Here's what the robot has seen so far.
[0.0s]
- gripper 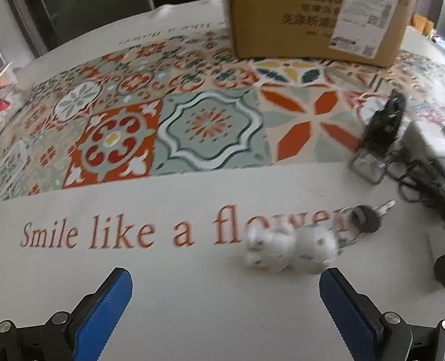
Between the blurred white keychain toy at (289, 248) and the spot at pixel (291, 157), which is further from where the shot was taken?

the spot at pixel (291, 157)

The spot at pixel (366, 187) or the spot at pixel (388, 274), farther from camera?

the spot at pixel (366, 187)

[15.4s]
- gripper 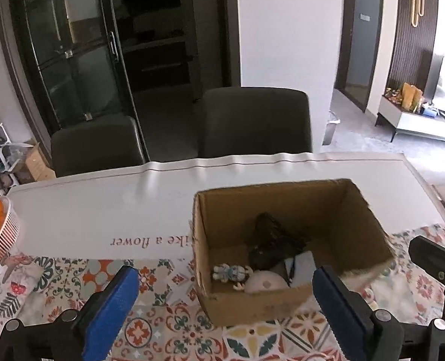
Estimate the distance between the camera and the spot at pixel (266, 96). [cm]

72.1cm

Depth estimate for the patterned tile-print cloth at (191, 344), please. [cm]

28.6cm

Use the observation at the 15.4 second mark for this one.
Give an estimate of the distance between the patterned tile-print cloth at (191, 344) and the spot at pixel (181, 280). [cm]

11.7cm

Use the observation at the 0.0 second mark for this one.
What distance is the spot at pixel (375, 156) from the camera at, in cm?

13.9cm

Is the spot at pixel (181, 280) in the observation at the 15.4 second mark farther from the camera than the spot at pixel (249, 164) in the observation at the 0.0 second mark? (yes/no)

yes

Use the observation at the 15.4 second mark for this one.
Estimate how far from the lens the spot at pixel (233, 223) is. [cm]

35.7cm

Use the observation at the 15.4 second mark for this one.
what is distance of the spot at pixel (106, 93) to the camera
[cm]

139.0cm

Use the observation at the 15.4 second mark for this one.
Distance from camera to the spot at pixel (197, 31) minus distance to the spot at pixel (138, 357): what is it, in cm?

98.5cm

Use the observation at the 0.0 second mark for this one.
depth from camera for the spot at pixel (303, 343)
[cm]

10.1cm

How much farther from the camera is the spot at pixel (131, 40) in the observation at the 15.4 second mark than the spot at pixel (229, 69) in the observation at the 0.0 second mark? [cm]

246.6cm

